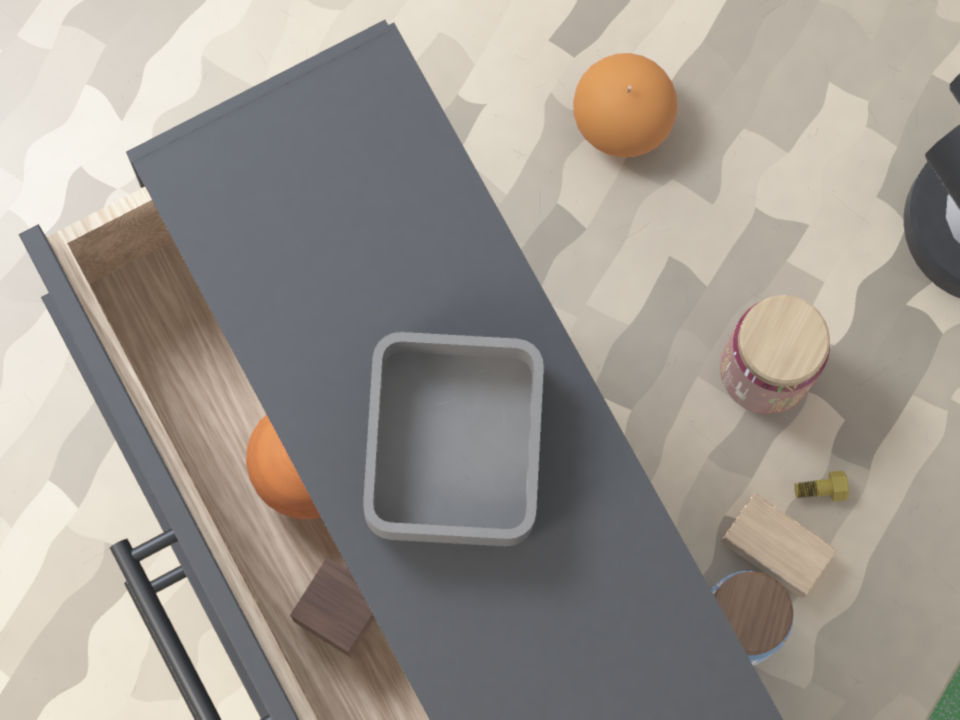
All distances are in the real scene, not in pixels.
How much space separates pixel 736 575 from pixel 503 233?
491mm

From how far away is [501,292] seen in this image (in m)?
1.385

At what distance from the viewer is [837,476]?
1897mm

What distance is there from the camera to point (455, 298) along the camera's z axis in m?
1.384

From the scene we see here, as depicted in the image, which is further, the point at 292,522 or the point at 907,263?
the point at 907,263

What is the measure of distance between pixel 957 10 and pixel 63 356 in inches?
27.69

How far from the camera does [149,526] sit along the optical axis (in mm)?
1900

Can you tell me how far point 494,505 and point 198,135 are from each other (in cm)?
24.8

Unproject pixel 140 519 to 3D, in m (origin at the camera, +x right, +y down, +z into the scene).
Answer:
(-0.241, 0.113, 1.901)

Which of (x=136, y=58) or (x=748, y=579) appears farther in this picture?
(x=136, y=58)

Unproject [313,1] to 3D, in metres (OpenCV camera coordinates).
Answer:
(-0.123, -0.264, 1.978)

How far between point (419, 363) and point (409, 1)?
0.661 m

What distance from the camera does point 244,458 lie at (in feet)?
4.913

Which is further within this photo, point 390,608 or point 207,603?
point 207,603

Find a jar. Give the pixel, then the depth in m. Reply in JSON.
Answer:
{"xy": [775, 354], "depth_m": 1.818}

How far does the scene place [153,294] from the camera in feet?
4.970

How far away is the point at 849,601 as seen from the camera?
74.74 inches

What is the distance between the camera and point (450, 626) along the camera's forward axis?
135.1 cm
